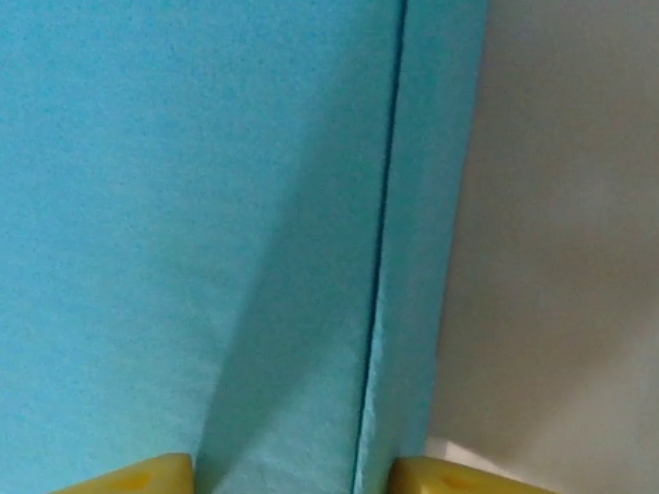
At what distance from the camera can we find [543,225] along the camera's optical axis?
0.288ft

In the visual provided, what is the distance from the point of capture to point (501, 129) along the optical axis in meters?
0.09

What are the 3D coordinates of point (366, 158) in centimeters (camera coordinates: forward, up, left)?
(7.4, 1.1, -0.5)

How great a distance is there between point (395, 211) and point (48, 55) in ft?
0.23

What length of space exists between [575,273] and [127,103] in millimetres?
76

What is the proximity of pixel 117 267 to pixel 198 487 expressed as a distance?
0.141 ft

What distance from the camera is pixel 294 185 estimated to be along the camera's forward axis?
0.08 meters

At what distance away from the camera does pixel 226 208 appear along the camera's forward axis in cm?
8.5

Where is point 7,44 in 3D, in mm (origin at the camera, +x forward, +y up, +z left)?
(100, 38, 60)

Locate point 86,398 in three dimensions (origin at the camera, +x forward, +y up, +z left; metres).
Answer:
(0.108, -0.031, 0.049)

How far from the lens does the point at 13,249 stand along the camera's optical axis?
110mm

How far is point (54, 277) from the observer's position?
0.347 feet

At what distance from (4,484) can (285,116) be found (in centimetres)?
11.9

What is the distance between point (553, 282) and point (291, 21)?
5.5cm

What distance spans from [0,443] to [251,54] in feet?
0.37

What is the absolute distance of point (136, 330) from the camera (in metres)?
0.10

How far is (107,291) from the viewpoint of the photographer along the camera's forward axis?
10.0cm

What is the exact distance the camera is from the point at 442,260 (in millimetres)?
90
